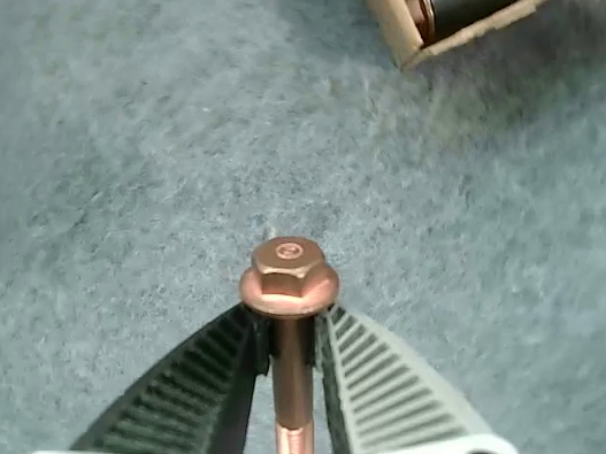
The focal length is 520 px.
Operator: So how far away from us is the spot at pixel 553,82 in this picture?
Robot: Maybe 0.210 m.
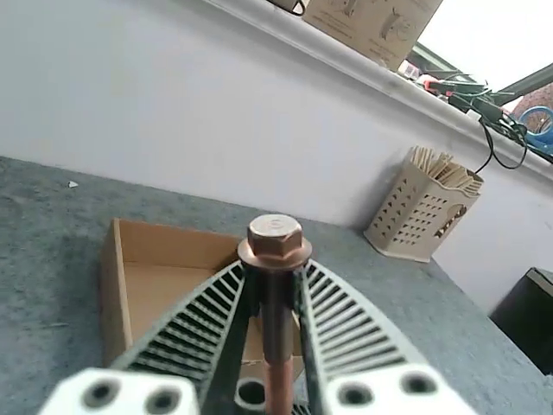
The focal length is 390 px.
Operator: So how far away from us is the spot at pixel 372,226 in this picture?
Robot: Maybe 0.732 m.
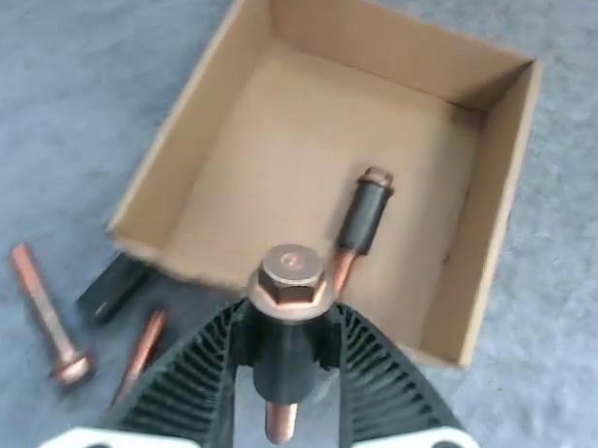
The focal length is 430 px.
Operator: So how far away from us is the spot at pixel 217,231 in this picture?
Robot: Maybe 0.229 m.
